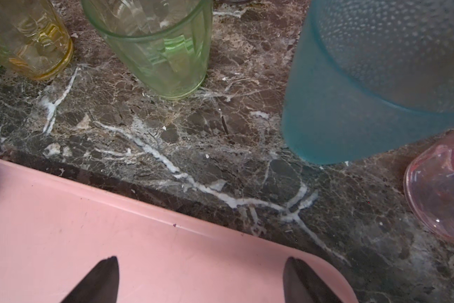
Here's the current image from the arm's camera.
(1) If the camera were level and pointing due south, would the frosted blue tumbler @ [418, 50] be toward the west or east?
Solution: West
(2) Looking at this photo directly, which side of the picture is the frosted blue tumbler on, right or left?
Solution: Right
